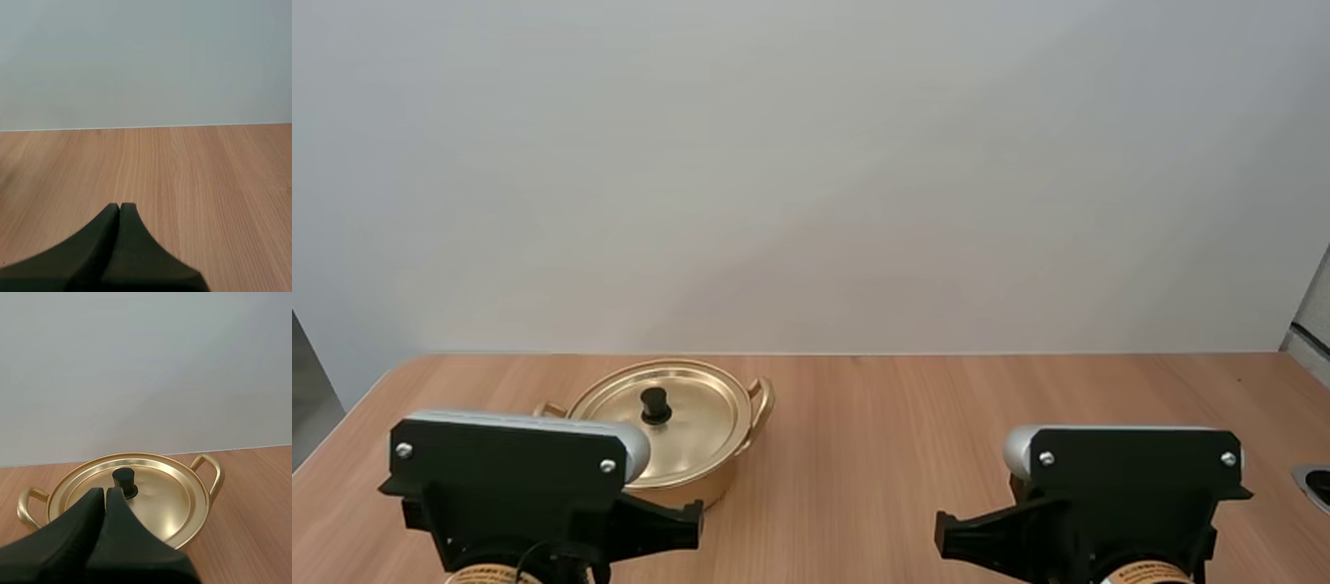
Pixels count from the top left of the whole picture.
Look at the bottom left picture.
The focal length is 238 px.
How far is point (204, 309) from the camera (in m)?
0.342
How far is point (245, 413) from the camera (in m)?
0.423
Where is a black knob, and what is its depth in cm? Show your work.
Position in the image: (124, 480)
Opposite edges: (122, 468), (128, 499)
Size in pixels = sqrt((128 - 122)**2 + (499 - 468)**2) = 32 px
Physical size ~ 3.3 cm
Depth = focal length * physical size / size in pixels = 238 * 3.3 / 32 = 24.5 cm
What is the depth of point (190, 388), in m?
0.396
